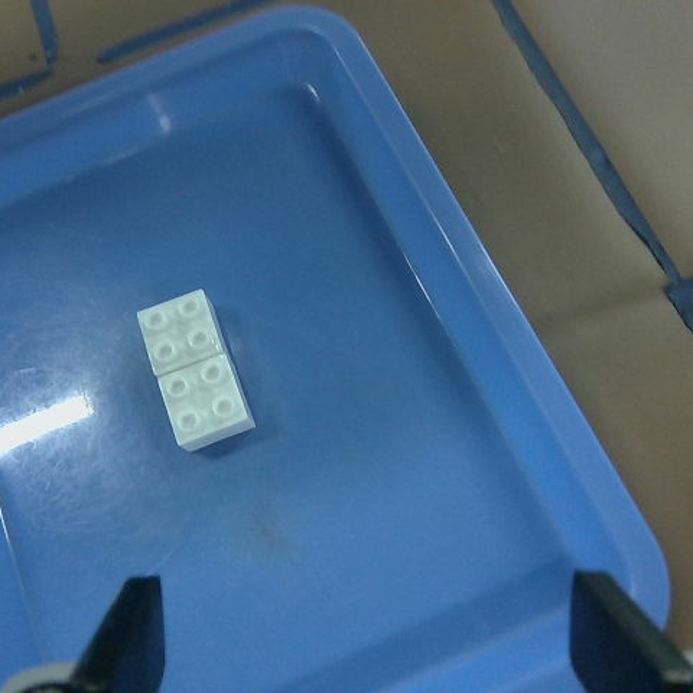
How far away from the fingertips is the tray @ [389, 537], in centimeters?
~12.2 centimeters.
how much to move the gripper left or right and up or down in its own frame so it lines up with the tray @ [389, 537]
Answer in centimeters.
1.9 centimeters to the right / 3.2 centimeters down.
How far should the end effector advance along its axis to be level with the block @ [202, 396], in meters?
~0.128 meters.
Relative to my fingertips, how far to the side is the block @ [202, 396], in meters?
0.060 meters to the left.
